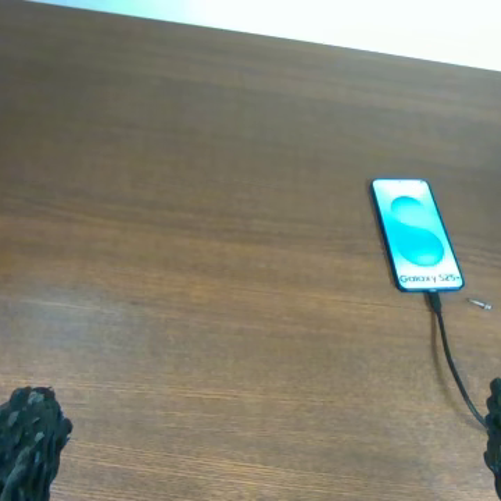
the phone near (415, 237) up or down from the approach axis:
down
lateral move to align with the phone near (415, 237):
154 millimetres right
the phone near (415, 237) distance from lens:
513 millimetres
